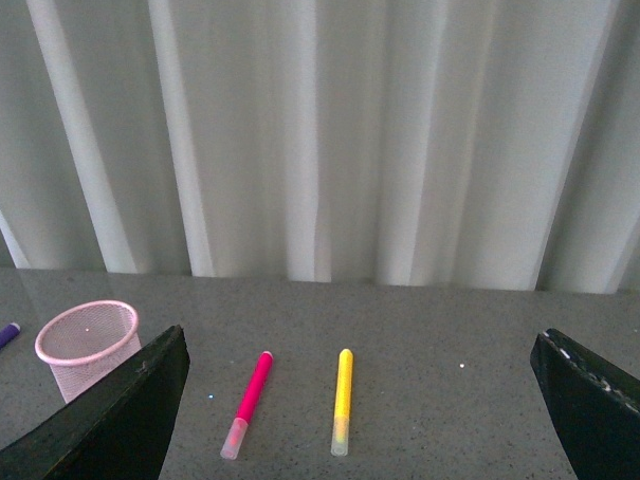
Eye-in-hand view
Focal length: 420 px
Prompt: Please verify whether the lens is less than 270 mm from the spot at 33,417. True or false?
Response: False

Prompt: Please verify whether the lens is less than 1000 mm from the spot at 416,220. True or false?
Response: True

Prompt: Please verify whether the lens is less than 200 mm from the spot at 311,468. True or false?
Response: False

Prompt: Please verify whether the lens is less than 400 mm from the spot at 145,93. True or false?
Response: False

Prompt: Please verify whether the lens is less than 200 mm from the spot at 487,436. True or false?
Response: False

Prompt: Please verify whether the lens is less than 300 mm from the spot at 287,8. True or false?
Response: False

